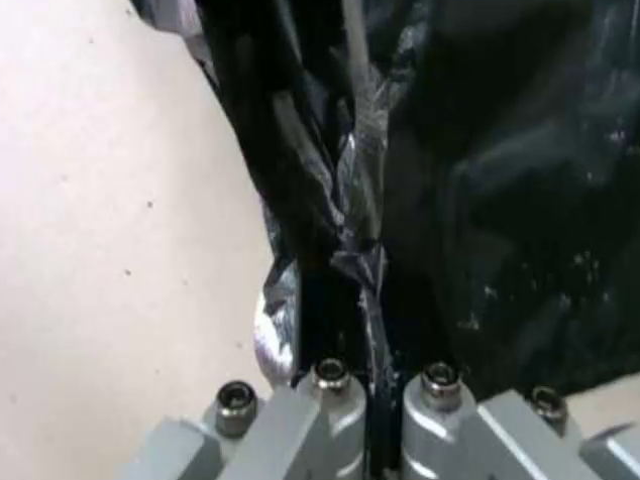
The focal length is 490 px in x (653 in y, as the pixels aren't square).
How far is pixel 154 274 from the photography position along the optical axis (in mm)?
438

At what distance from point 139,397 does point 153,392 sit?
2.1cm

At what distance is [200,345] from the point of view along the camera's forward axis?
47.5 centimetres

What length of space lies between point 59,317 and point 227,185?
24.0 cm

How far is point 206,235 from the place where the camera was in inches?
16.03

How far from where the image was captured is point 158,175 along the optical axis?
385 mm

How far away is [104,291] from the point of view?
0.46 m

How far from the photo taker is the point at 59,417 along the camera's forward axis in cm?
58.1

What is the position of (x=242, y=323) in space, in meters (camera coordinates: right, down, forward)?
(-0.071, 0.057, 0.449)

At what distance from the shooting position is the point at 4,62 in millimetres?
359

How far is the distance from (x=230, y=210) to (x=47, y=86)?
151 mm

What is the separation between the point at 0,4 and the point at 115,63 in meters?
0.08

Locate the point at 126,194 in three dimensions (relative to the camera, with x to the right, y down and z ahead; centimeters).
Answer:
(-15.9, -2.8, 40.0)

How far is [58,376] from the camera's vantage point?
0.54 metres

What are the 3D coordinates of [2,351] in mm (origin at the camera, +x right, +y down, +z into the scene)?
(-350, 92, 538)

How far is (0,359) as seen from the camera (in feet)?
1.79
